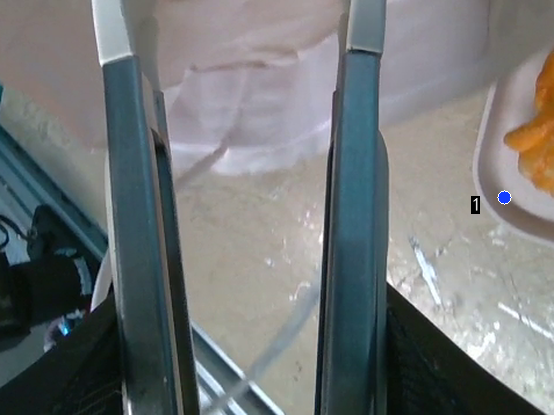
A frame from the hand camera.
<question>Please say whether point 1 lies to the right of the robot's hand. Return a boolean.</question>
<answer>true</answer>
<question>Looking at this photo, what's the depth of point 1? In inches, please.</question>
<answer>8.9 in</answer>
